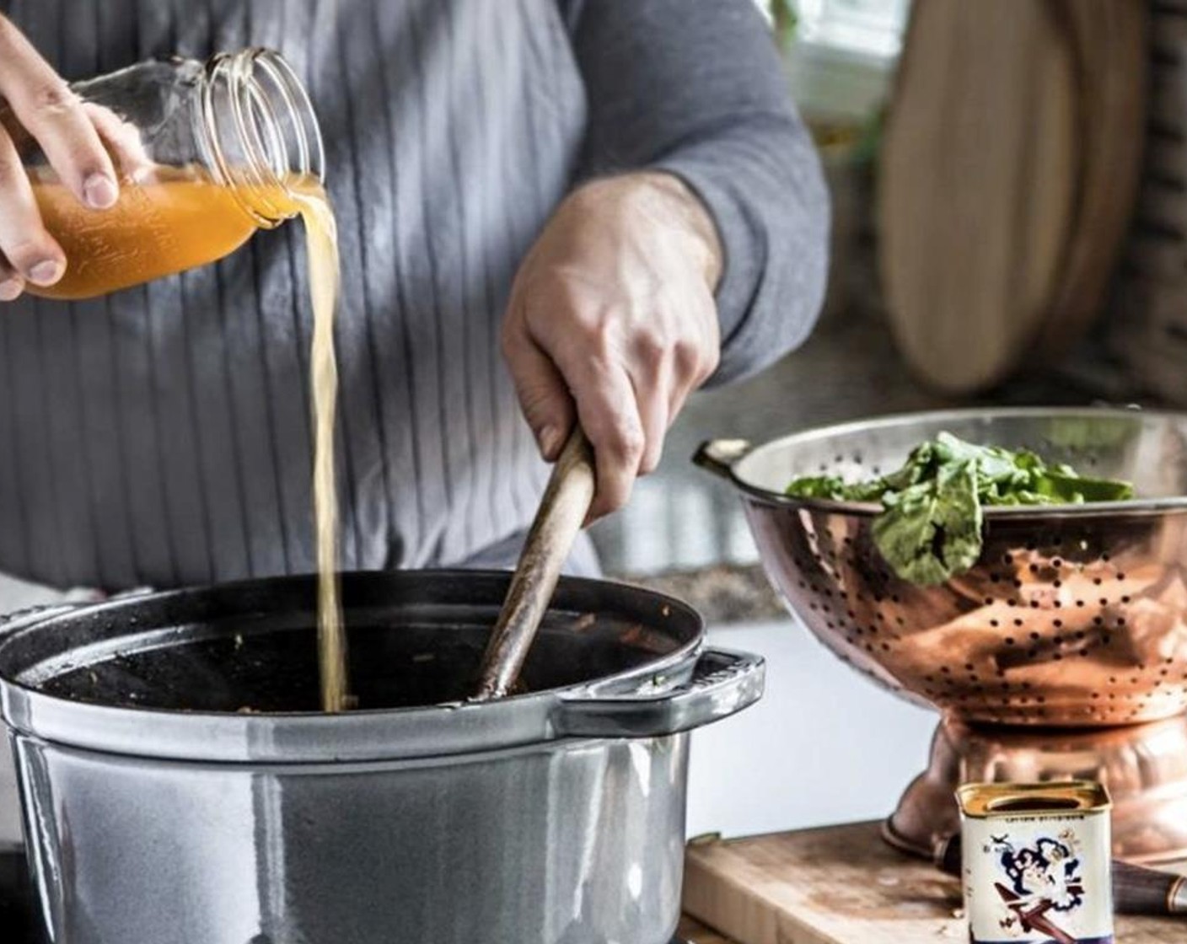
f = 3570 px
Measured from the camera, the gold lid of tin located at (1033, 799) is 1.6 m away.
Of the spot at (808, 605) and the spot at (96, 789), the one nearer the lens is the spot at (96, 789).
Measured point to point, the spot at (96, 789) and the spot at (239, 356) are 0.6 m apart.
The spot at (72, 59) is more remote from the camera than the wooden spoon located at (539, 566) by 0.4 m.
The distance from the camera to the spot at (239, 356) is 2.0 m.
